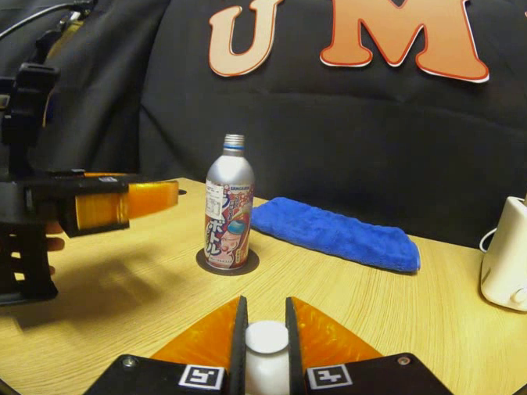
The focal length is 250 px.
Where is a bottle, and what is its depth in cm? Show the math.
Position in the image: (229, 204)
Endpoints: (206, 202), (252, 203)
Apparent size = √((252 − 206)² + (203 − 202)²) = 46 px
True size ≈ 5.7 cm
Distance from the camera = focal length × true size ÷ apparent size = 250 × 5.7 ÷ 46 = 31.0 cm
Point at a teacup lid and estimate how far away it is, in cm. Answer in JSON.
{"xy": [267, 336], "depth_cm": 10.8}
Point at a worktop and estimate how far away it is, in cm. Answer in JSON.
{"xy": [426, 328], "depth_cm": 20.4}
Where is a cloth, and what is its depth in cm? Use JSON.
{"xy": [336, 232], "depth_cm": 44.3}
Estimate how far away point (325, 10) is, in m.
0.42
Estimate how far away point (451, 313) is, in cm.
21.9
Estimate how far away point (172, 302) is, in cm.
24.7
